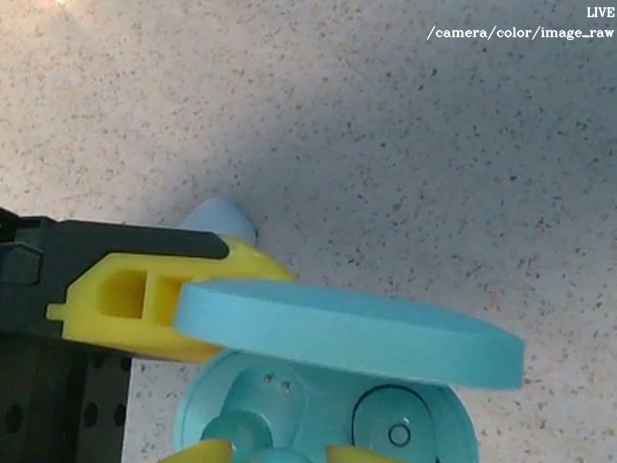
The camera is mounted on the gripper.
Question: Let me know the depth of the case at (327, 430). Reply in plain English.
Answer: Somewhere near 118 millimeters.

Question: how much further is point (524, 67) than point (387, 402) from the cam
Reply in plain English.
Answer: by 234 millimeters

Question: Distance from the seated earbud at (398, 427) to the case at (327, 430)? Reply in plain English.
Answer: I get 13 millimeters.

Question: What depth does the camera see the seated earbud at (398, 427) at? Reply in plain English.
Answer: I'd say 117 millimeters.

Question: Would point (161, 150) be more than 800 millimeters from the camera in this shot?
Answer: No.

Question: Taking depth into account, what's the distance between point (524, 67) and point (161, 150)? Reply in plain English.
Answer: Around 229 millimeters.

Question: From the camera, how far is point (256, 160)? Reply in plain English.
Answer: It's 386 millimeters away.

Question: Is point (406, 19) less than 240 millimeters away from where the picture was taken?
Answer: No.

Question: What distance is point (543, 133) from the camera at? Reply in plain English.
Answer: That's 337 millimeters.

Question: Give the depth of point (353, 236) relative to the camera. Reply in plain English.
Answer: About 352 millimeters from the camera.

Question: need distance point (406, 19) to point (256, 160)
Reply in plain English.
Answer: Somewhere around 125 millimeters.

